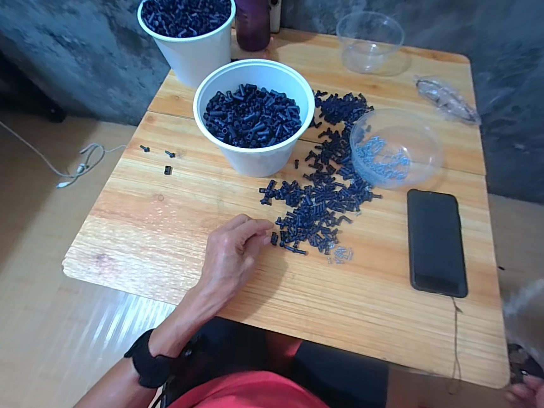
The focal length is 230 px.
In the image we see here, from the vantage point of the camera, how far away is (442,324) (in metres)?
0.327

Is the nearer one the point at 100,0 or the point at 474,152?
the point at 474,152

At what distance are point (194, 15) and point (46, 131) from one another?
3.729 ft

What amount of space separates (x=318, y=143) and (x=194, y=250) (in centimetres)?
29.1

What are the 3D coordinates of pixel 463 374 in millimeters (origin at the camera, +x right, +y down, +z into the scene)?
(247, 221, 303)

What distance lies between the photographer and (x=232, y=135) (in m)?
0.329

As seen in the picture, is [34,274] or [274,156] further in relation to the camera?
[34,274]

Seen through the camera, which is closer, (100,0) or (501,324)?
(501,324)

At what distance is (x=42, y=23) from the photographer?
2.304 feet

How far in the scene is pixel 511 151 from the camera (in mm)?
780

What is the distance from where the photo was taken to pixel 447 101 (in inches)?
18.36

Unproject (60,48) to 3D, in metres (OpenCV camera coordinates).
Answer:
(-0.692, -0.509, 0.767)

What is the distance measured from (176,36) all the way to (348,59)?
37.5 cm

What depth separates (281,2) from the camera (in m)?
0.521

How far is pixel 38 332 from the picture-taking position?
2.602 feet

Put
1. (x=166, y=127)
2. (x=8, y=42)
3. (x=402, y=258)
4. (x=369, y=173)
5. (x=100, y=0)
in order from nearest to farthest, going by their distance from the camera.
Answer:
(x=402, y=258), (x=369, y=173), (x=166, y=127), (x=100, y=0), (x=8, y=42)

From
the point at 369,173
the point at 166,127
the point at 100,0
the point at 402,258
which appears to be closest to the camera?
the point at 402,258

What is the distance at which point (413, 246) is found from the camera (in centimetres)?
36.6

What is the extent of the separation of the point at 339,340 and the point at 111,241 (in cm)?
37.7

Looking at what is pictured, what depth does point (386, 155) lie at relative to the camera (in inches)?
16.99

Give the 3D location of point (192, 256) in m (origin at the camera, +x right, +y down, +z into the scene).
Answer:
(-0.126, 0.084, 0.372)

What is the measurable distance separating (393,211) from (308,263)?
0.171 meters

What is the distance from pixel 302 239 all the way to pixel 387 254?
0.133 m
